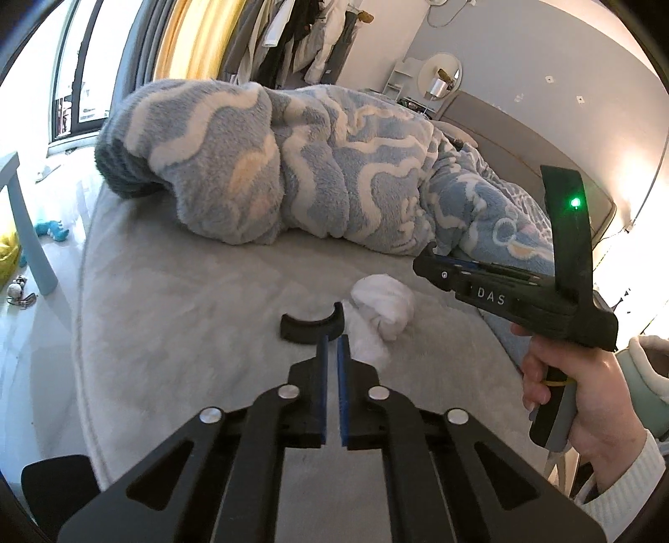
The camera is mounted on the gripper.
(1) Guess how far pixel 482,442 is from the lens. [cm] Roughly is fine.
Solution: 5
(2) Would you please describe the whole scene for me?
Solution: A black two-jawed gripper points towards a bed with a pale grey cover, where a curved black object lies beside a bunched-up white item. A rolled-up blue-grey blanket with pale wavy lines lies across the bed, and a hand on the right holds a black device with a green light. Clothes hang in the background near yellow and grey curtains and a window.
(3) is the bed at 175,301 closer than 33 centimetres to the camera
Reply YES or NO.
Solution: YES
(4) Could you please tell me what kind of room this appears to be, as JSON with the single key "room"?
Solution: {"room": "bedroom"}
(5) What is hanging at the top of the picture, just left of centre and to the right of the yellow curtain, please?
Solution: Clothes
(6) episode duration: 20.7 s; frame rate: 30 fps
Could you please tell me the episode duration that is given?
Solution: The episode duration given is 20.7 seconds.
